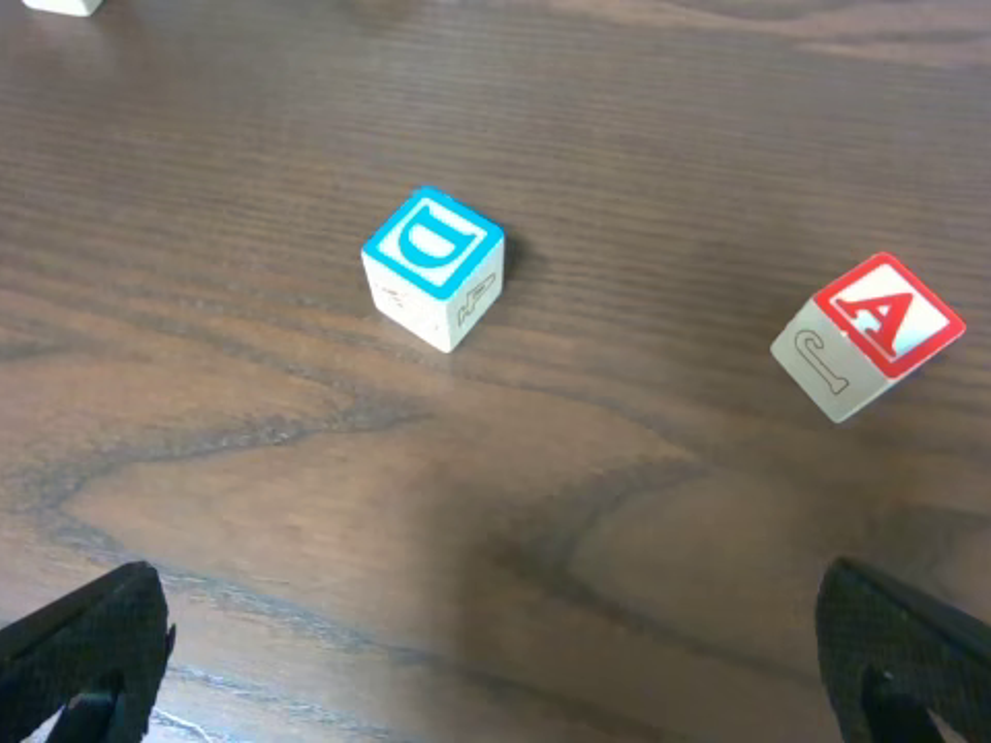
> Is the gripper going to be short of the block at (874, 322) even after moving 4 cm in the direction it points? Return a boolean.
true
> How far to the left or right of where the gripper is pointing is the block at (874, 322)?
right 0.101 m
